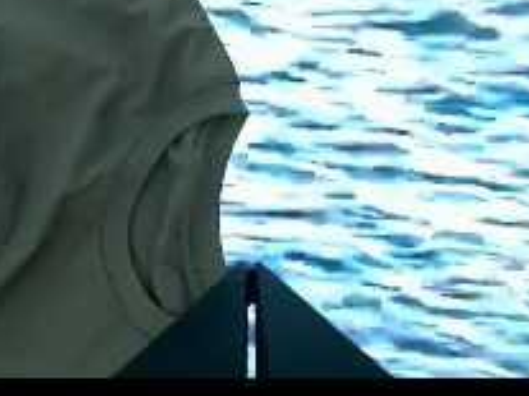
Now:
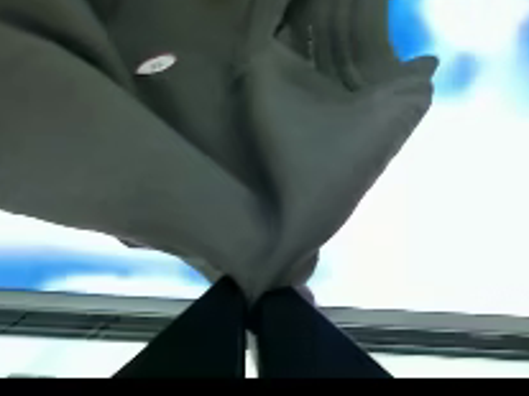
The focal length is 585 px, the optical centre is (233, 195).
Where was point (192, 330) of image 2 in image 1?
on the gripper
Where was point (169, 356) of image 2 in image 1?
on the gripper
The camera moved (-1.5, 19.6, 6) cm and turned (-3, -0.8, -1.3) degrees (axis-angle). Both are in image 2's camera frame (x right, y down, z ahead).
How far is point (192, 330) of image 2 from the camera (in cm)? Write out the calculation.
In image 1: it moves with the camera, so can't triangulate
Estimated depth ≈ 14.0 cm
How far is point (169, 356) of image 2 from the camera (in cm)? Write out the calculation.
In image 1: it moves with the camera, so can't triangulate
Estimated depth ≈ 12.8 cm
